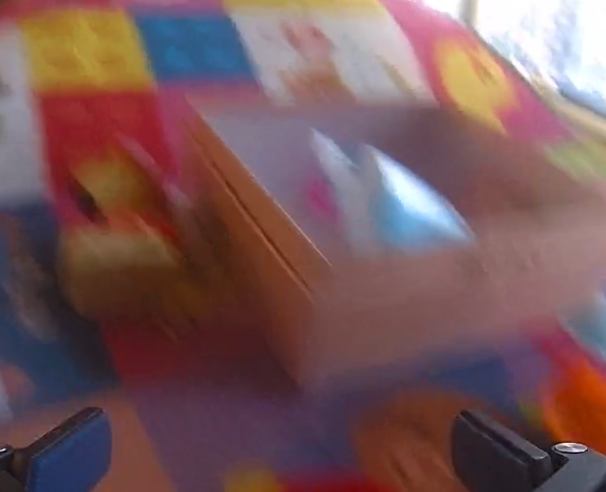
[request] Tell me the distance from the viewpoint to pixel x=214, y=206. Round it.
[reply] 32 cm
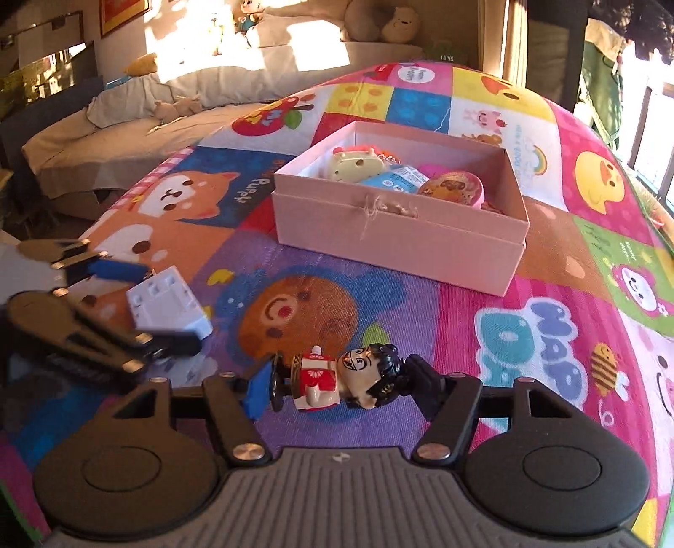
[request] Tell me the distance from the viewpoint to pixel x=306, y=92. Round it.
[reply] 49 cm
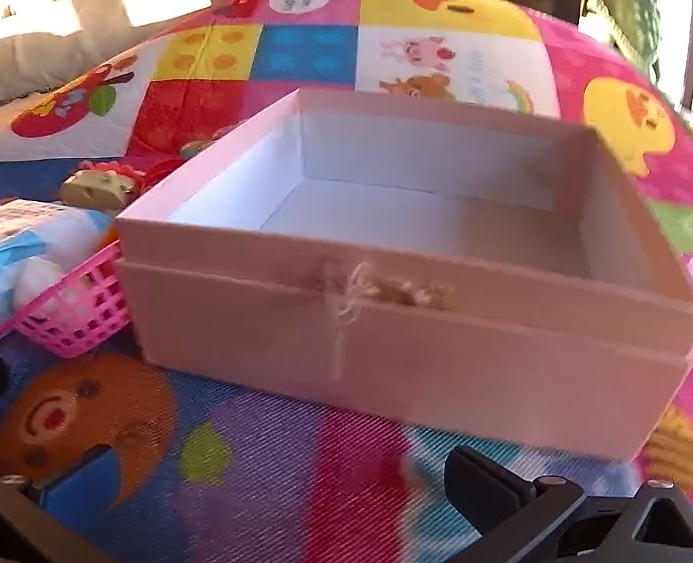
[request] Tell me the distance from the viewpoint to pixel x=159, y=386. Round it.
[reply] 18 cm
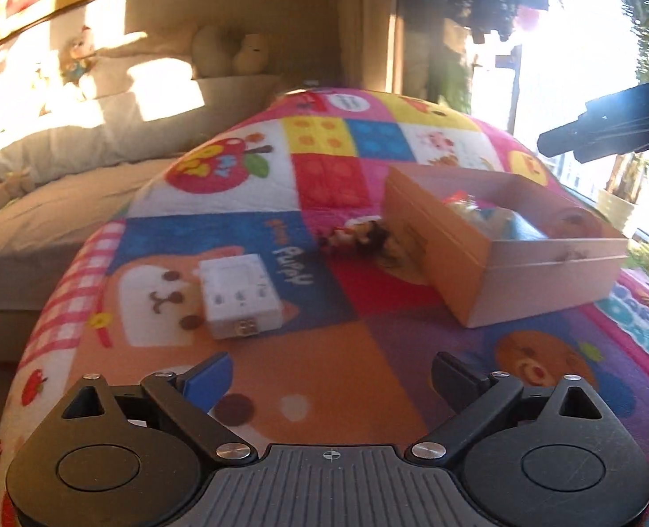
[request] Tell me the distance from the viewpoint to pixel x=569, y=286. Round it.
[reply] 21 cm
